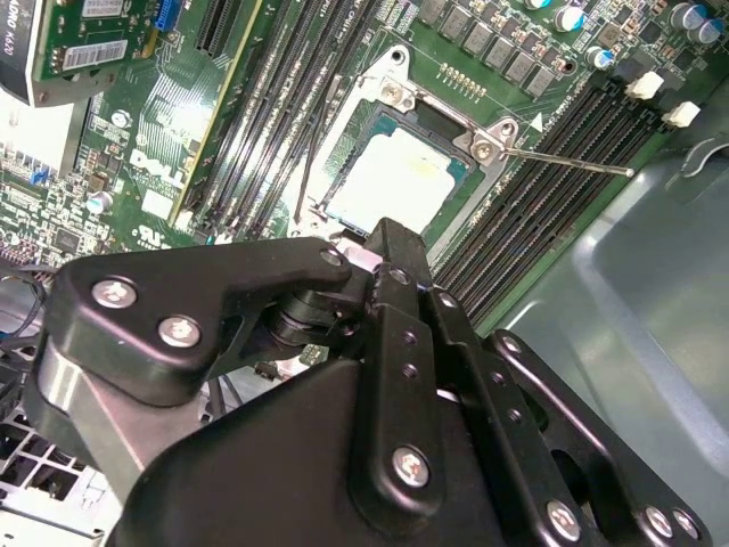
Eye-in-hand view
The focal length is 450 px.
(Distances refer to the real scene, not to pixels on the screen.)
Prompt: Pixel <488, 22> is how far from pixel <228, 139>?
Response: 11.9 centimeters.

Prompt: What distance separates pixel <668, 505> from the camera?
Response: 8.9 centimeters.

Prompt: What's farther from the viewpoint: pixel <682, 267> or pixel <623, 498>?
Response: Pixel <682, 267>.

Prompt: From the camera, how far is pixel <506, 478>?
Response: 7.4 centimeters.

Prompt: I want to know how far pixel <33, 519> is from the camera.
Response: 22.8 centimeters.

